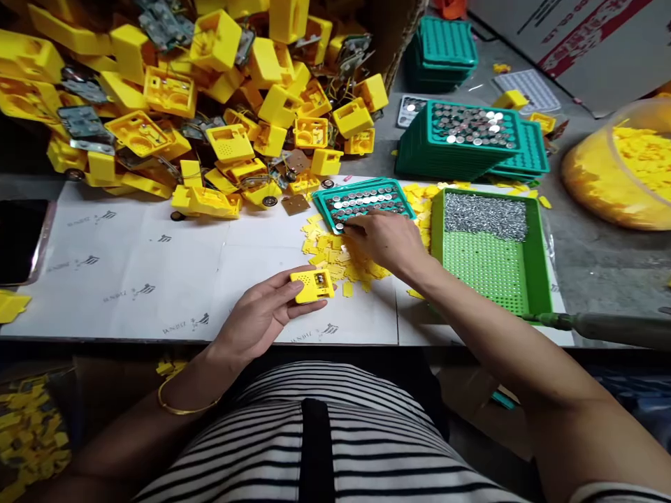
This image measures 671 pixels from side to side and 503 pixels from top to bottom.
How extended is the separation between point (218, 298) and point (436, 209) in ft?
1.189

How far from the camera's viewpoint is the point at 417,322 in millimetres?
326

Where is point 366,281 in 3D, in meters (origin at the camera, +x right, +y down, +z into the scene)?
(0.042, 0.057, 0.327)

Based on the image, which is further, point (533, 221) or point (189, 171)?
point (533, 221)

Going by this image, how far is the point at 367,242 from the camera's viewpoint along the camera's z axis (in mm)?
268

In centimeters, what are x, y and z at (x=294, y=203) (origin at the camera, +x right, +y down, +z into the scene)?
(-6.4, -9.6, 33.8)

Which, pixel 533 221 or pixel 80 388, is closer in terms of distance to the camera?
pixel 533 221

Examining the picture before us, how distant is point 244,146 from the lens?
0.839 ft

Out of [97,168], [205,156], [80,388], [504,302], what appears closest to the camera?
[97,168]

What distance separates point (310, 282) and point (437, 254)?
20.5 centimetres

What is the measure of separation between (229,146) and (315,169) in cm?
12.1

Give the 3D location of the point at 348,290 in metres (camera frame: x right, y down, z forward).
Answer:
(0.016, 0.074, 0.320)

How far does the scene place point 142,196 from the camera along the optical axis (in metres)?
0.315

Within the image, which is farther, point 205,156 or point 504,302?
point 504,302

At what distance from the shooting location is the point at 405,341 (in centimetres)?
31.7

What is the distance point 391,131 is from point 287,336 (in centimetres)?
47.9

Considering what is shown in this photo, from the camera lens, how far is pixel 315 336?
0.299 m

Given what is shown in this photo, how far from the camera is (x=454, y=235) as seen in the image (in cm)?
35.6

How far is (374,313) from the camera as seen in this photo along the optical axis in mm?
319

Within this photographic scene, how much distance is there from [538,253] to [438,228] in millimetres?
143

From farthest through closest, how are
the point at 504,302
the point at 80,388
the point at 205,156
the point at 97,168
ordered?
the point at 80,388 > the point at 504,302 > the point at 205,156 > the point at 97,168

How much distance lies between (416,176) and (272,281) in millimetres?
327

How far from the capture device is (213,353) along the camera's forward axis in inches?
7.71
